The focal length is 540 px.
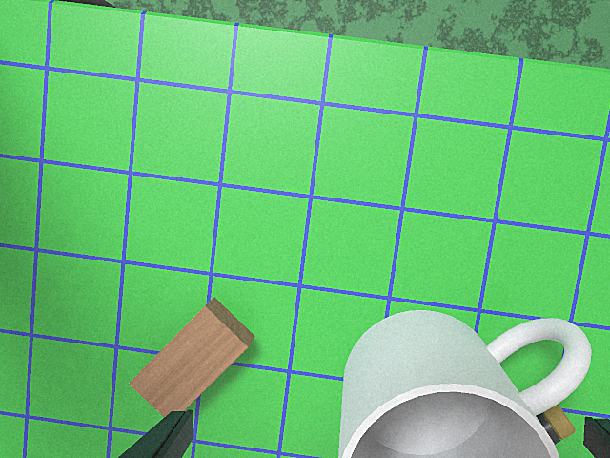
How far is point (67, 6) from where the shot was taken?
0.920ft

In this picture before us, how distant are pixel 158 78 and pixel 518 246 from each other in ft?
0.67

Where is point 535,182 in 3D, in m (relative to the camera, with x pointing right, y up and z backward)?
(0.118, 0.024, -0.268)

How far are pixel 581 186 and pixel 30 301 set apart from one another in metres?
0.30

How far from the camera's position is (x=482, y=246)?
275 mm

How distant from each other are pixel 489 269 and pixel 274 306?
0.12 metres

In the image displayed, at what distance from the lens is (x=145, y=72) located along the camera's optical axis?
0.28 meters

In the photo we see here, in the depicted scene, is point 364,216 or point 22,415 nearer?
point 364,216

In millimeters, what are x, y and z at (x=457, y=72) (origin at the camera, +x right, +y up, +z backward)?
(77, 78, -266)

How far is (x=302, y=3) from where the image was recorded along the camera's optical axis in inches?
45.32

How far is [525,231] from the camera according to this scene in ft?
0.89

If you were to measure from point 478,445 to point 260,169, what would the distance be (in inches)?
7.14

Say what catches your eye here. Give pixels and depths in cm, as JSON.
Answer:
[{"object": "mug", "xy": [451, 364], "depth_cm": 20.7}, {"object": "block", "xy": [193, 359], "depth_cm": 27.8}]

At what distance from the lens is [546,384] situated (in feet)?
0.65

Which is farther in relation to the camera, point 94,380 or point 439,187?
point 94,380

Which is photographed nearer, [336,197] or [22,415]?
[336,197]

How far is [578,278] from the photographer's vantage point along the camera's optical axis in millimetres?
272

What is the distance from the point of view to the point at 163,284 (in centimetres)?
29.4
